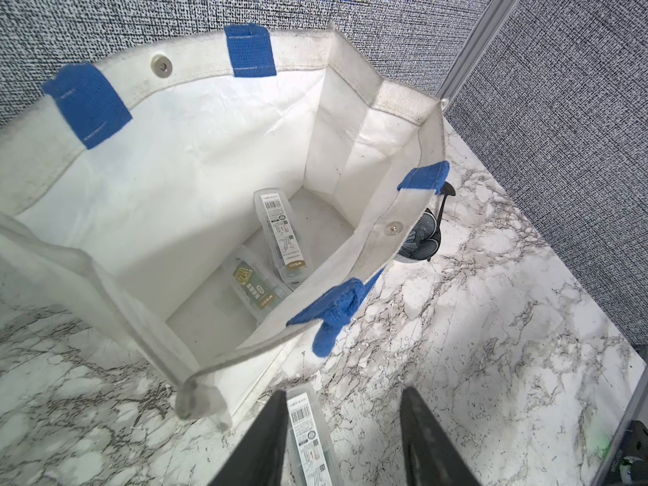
Query: To aim at the bag at (108, 189), where should the TCP go, across and up or down? Tell me briefly.
Result: Move 6.4 inches left and 1.4 inches up.
Query: How far forward until the jaws are level with the bag at (108, 189)? Tell me briefly.
Result: Approx. 4.9 inches.
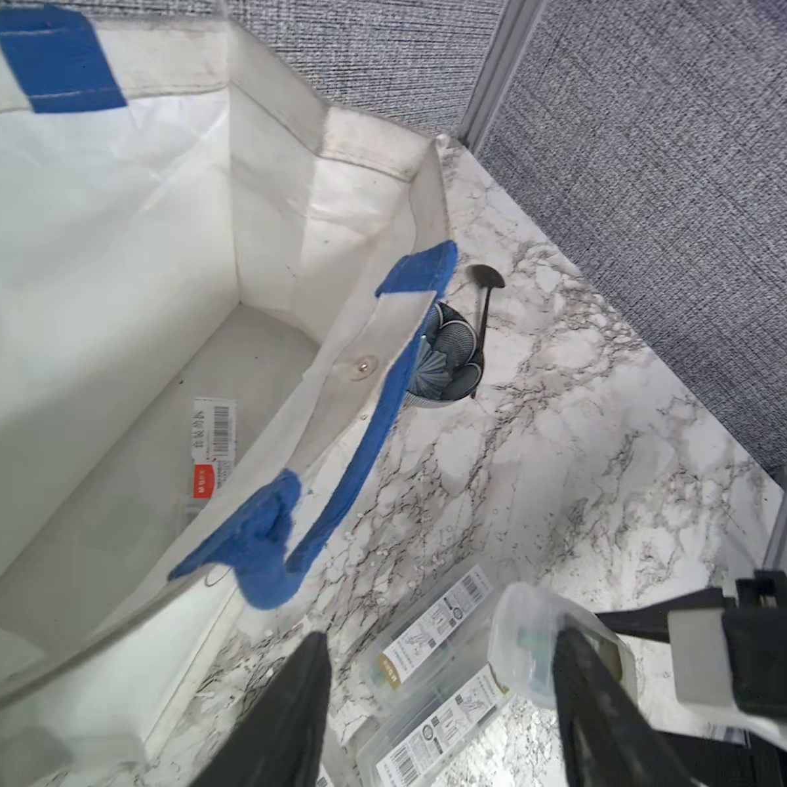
Query: To aim at the bag at (100, 231), where should the TCP go, across and up or down? Tell me briefly.
Result: Move 7.6 inches left and 2.2 inches up.
Query: How far forward until the jaws are level with the bag at (100, 231)? Tell me briefly.
Result: Approx. 8.2 inches.
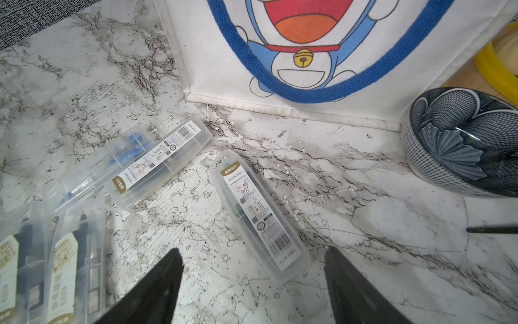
Query: To aim at the canvas bag at (338, 61), where should the TCP go, across and up or down? Tell me briefly.
Result: Move 3.4 inches right and 3.4 inches up.
Query: How far forward until the jaws are level with the small blue patterned bowl at (459, 135)? Tell me briefly.
Result: Approx. 5.4 inches.
